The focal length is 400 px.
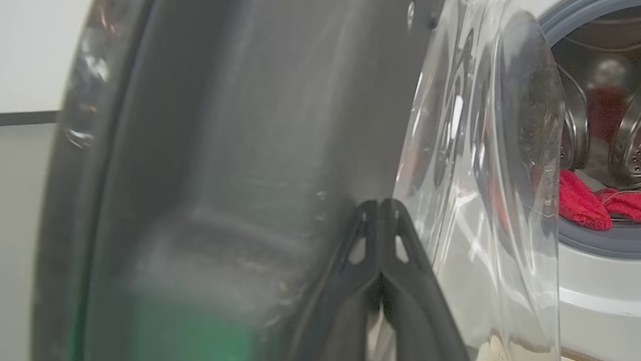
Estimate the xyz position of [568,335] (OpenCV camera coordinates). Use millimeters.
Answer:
(366, 233, 532)

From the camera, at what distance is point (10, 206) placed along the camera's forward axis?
43.44 inches

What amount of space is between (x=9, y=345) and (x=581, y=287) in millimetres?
931

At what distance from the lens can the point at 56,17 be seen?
4.744 ft

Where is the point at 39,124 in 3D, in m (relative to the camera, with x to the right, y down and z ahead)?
(-1.028, -0.205, 1.583)

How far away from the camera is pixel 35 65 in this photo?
1502mm

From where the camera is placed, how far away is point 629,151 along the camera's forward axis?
70.2 centimetres

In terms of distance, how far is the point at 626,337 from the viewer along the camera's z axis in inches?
19.12

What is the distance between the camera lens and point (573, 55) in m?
0.699

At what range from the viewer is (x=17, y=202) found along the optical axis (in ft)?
3.665

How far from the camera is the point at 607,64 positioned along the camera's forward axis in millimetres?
674

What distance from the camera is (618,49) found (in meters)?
0.646

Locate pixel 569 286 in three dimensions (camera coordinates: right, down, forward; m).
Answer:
(0.352, 0.152, 0.508)
